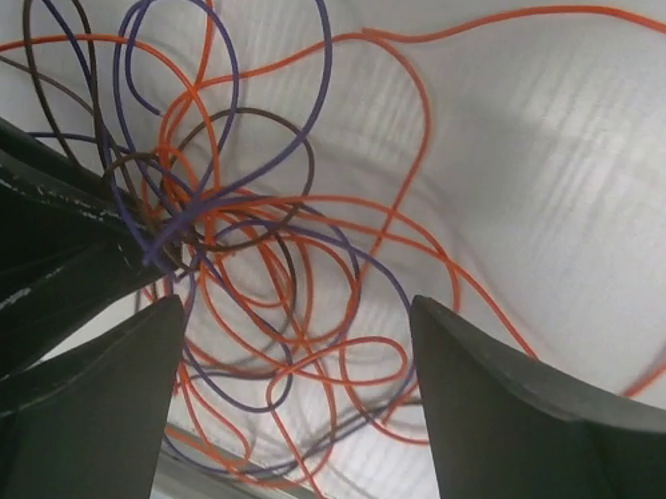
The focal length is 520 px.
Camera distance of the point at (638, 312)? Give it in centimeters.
approximately 18.0 centimeters

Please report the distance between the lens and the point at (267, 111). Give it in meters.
approximately 0.184 meters

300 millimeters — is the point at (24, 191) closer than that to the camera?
yes

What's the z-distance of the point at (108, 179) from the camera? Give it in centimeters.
approximately 15.4 centimeters

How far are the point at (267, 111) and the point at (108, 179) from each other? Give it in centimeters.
approximately 6.1 centimeters

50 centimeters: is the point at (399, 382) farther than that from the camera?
no

